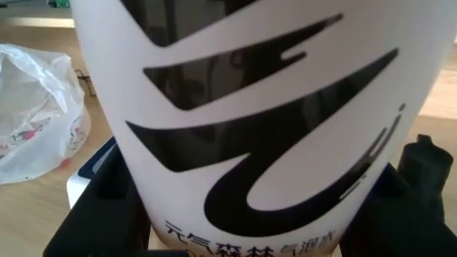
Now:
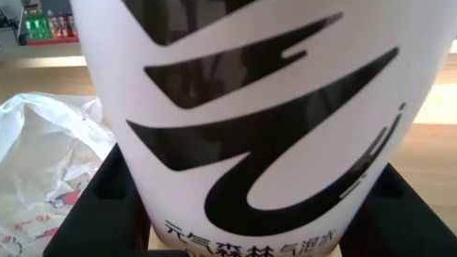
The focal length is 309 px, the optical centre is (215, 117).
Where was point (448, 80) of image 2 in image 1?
hidden
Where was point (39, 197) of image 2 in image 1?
[6, 132]
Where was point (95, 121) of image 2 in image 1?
[54, 73]
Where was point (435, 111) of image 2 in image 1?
hidden
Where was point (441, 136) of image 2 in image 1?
hidden
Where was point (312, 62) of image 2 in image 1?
moved
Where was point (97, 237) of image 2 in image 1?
on the gripper
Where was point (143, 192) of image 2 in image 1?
on the gripper
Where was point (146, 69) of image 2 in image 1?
on the gripper
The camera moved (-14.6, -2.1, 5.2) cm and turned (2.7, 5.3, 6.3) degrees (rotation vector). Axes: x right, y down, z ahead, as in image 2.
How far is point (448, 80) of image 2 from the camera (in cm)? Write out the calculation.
In image 1: hidden, so can't triangulate
Depth ≈ 41.8 cm
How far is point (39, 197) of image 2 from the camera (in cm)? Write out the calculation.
In image 1: (6, 132)
Lens distortion: small
Corrected for the turn = (6, 132) rotated by (-2.7, -5.3, -6.3) degrees = (-36, 175)
Shift in x = -36 − 39 = -75 px
Pixels from centre = -36 − 215 = -251 px
Depth = (focal length × move right − pixels from centre × move ahead) ÷ shift = (309 × (-14.6) − (-251) × 5.2) ÷ (-75) = (-4511.4 − (-1305.2)) ÷ (-75) = -3206.2 ÷ (-75) = 42.7 cm
